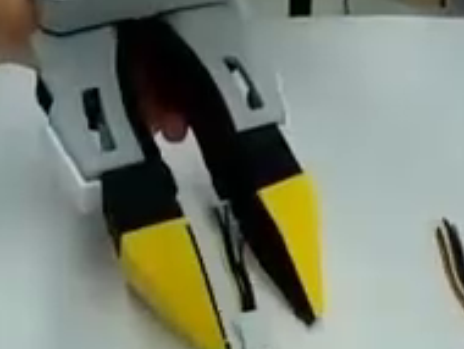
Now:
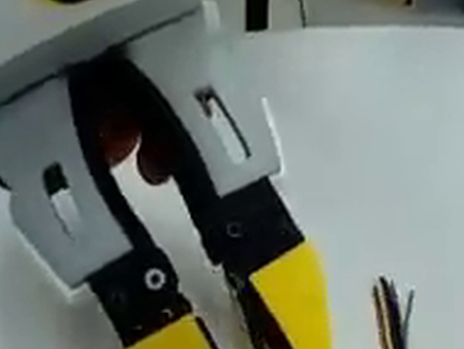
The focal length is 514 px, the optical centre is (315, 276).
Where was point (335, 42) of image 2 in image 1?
[381, 29]
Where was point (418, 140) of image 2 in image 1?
out of view
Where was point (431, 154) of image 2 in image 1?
out of view
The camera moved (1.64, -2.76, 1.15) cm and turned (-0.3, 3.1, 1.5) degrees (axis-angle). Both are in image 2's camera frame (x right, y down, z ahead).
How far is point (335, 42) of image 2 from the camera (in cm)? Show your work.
Same point in image 1: (381, 29)
Lens distortion: too large to triangulate
Depth ≈ 52.3 cm
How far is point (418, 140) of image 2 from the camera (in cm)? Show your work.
Same point in image 1: out of view, so can't triangulate
Depth ≈ 33.3 cm
